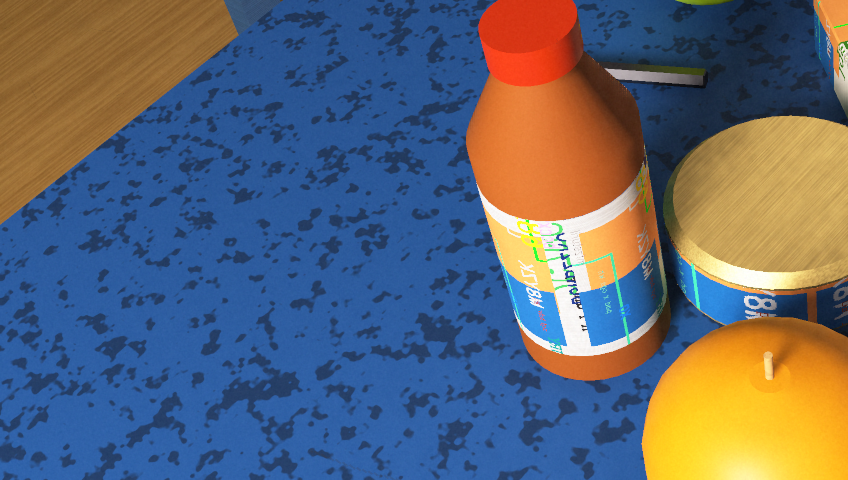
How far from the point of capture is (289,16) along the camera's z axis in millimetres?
678

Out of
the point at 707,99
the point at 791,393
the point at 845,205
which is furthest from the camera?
the point at 707,99

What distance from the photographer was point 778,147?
0.492 m

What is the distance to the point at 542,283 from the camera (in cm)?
44.9

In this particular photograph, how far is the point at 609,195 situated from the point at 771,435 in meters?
0.092

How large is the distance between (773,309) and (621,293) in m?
0.055

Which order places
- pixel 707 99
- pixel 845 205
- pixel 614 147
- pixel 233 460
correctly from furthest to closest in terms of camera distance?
1. pixel 707 99
2. pixel 233 460
3. pixel 845 205
4. pixel 614 147

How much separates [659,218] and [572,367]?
8.3 cm

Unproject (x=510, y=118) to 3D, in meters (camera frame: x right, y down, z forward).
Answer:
(0.026, -0.037, 0.409)

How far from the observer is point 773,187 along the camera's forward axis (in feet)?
1.572

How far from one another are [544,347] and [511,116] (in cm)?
10.6

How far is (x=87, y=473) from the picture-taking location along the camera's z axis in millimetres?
510

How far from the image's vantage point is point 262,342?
534 millimetres

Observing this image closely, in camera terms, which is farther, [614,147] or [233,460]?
[233,460]

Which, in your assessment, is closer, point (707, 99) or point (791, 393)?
point (791, 393)

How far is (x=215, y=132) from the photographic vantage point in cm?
63.0

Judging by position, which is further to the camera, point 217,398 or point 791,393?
point 217,398

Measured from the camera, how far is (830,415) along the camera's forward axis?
37.2 centimetres

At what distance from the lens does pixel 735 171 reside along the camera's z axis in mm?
489

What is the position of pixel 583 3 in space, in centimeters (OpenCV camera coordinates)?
(7.5, -11.2, 63.0)

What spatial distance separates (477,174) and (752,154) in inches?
4.77

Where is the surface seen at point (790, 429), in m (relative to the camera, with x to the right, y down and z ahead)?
(0.102, 0.052, 0.370)

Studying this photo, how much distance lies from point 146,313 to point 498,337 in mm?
154
